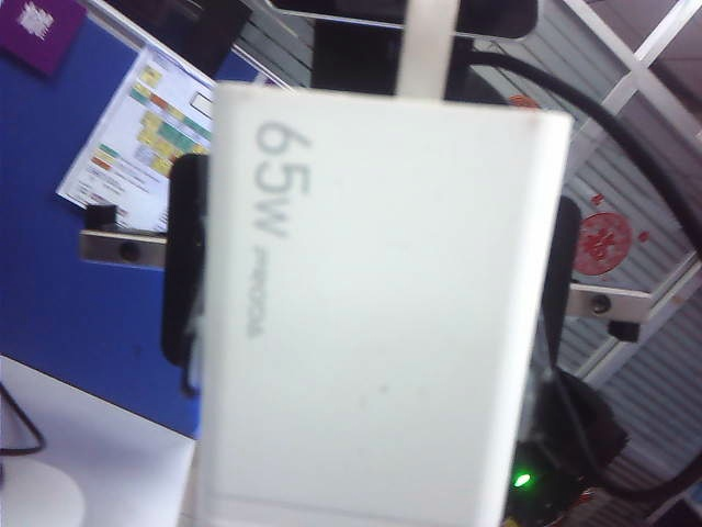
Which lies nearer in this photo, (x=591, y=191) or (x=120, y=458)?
(x=120, y=458)

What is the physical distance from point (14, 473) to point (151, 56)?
453mm

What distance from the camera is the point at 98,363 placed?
2.243ft

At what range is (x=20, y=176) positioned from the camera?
1.951ft

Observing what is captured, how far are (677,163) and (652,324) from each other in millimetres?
616

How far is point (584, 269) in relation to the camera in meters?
1.920

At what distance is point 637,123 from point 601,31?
0.337 metres

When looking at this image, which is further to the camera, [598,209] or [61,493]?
[598,209]

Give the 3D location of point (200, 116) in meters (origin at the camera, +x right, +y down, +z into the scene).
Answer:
(-0.188, -0.174, 0.587)

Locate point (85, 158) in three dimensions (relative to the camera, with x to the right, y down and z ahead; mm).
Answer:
(-324, -125, 589)

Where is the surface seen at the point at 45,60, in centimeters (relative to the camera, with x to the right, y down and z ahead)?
(-34.7, -22.4, 54.9)

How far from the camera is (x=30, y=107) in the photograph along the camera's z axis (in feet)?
1.868

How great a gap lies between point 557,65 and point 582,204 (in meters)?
0.503

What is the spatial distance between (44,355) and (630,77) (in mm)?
1803

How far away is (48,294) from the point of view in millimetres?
647

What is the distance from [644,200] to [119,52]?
182.4cm

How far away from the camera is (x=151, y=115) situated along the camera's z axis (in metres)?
0.581

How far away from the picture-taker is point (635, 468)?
85.88 inches

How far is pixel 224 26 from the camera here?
141.9cm

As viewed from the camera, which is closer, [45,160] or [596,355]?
[45,160]

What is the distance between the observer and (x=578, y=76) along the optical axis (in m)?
1.661
